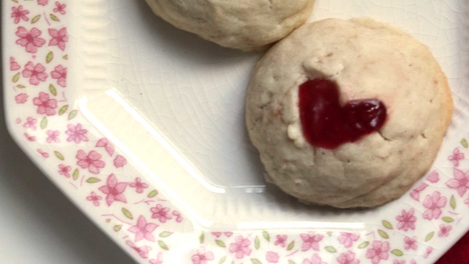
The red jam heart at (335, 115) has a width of one inch.
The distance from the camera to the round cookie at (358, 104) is fourteen inches.
